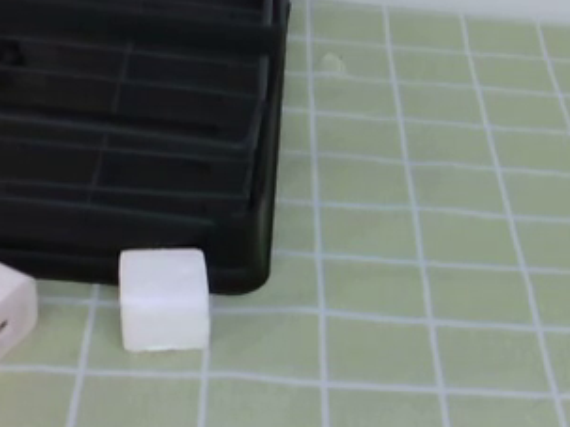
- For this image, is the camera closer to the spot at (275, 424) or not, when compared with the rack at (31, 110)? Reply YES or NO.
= YES
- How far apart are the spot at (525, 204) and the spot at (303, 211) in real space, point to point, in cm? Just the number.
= 11
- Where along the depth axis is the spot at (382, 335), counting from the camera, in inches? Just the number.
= 18
